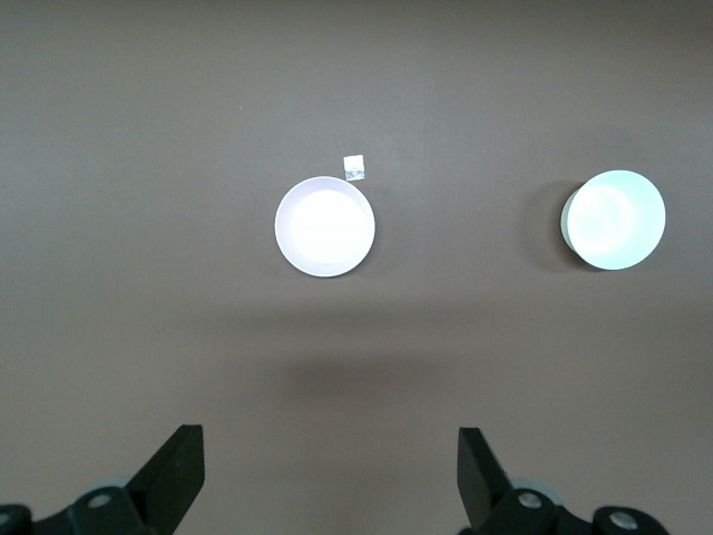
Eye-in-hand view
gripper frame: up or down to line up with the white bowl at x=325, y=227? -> up
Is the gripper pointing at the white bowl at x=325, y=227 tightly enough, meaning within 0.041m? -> no
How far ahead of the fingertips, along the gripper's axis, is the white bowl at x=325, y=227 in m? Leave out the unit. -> 0.40
